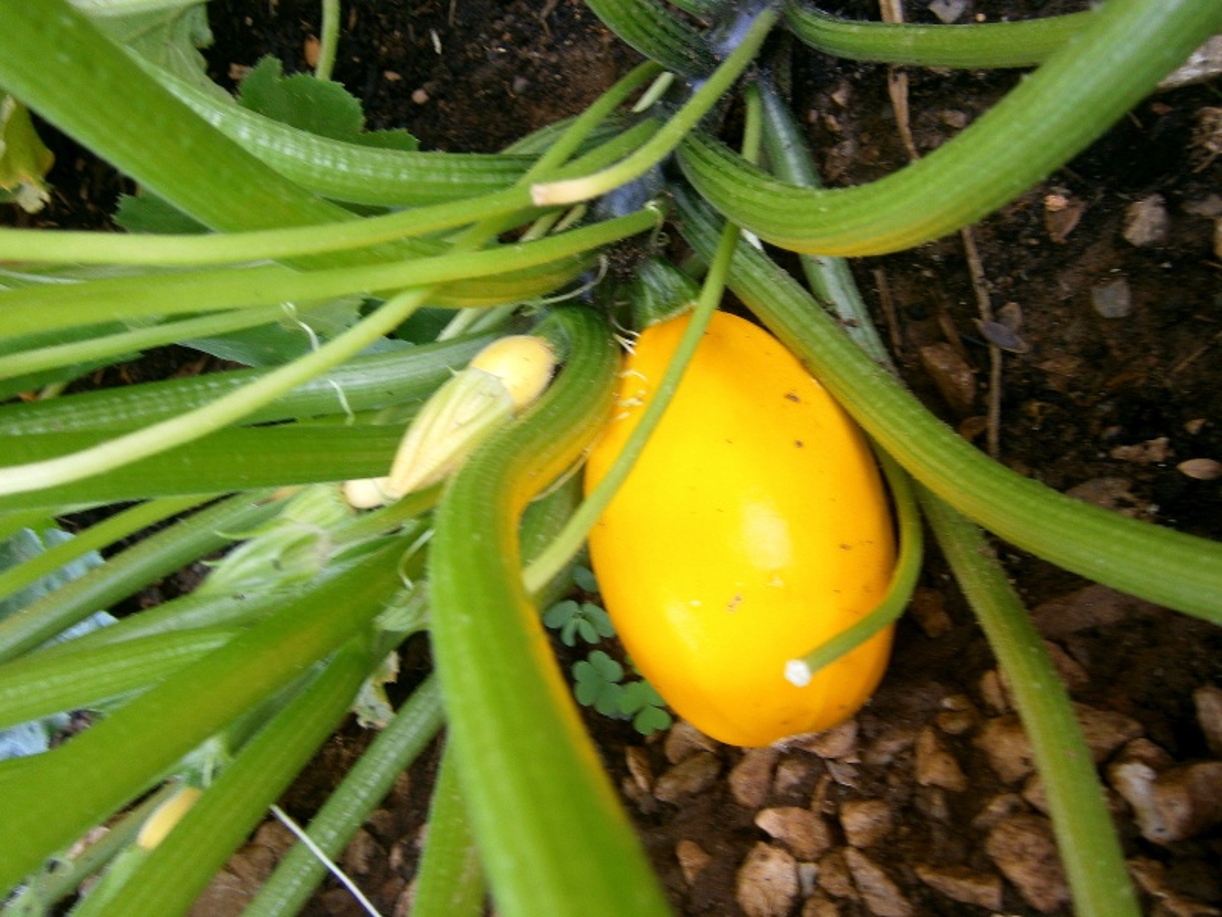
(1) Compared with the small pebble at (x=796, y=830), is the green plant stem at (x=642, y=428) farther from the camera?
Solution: No
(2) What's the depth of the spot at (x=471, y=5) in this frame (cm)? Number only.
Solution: 76.5
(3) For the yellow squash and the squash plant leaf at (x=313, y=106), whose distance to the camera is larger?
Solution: squash plant leaf
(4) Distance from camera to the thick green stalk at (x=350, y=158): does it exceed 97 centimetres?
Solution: No
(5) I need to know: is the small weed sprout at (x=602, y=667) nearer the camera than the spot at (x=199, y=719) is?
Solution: No
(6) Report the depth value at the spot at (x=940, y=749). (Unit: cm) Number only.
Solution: 60.7
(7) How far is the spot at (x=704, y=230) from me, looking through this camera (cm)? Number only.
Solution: 64.9
